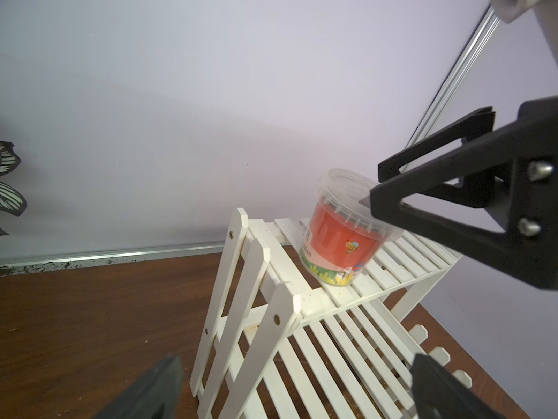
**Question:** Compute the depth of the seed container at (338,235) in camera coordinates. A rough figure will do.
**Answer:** Approximately 15 centimeters

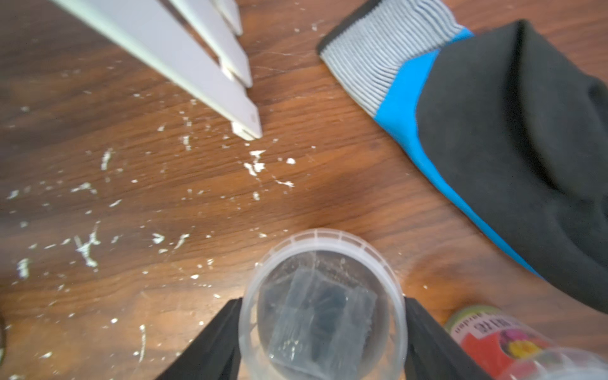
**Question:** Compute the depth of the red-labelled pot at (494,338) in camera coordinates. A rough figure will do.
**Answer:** Approximately 12 centimeters

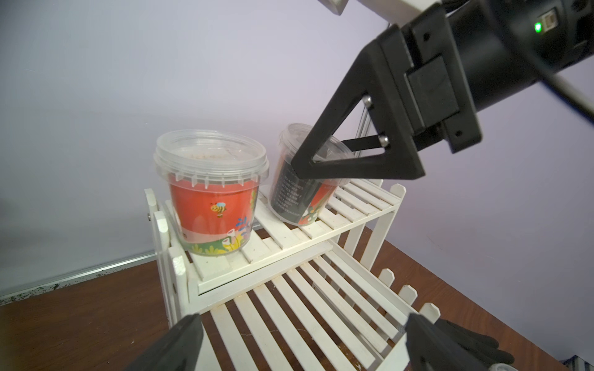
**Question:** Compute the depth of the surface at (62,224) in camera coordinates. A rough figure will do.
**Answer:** Approximately 40 centimeters

